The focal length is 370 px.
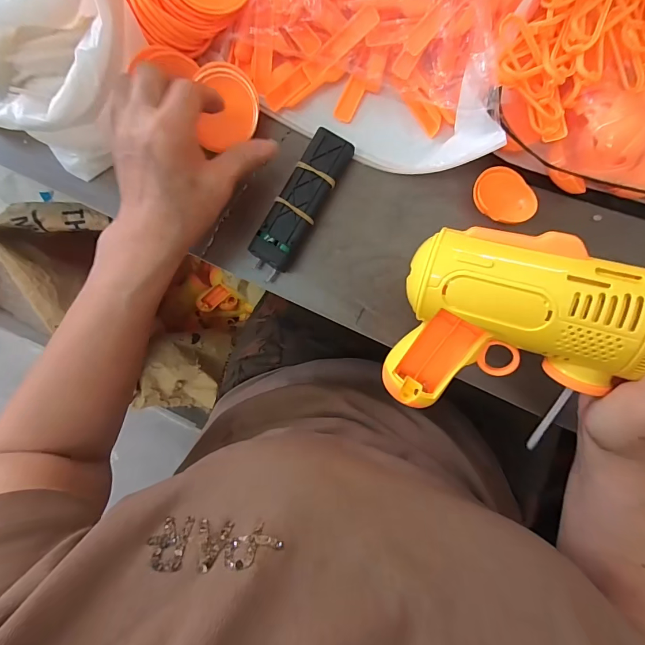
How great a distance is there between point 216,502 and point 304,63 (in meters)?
0.302

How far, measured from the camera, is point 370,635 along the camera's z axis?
14.8cm

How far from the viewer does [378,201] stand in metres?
0.296

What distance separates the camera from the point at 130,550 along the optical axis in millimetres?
158

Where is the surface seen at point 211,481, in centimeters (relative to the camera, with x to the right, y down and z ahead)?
(-5.5, 7.9, 18.7)

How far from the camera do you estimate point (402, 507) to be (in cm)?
19.9

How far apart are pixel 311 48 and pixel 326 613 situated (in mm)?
340

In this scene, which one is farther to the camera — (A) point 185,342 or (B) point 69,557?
(A) point 185,342

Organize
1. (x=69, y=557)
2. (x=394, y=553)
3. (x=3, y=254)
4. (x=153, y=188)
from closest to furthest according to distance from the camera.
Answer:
(x=69, y=557)
(x=394, y=553)
(x=153, y=188)
(x=3, y=254)

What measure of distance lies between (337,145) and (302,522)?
249mm

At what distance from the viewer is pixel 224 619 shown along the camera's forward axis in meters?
0.138

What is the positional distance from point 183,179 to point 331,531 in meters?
0.211

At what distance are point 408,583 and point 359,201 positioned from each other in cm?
24.9

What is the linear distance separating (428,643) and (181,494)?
0.403 ft

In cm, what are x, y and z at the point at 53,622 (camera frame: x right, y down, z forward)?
(-9.4, 10.4, 13.1)

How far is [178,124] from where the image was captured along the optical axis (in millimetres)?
215

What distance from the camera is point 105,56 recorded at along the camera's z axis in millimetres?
222

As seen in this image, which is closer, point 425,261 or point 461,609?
point 461,609

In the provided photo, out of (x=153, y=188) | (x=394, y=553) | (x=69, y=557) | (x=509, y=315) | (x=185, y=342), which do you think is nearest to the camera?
(x=69, y=557)

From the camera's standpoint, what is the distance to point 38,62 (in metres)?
0.280

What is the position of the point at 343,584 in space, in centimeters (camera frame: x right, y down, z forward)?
(0.9, 11.0, 16.0)

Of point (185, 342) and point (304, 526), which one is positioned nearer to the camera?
point (304, 526)

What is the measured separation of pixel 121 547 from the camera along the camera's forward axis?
0.157 metres
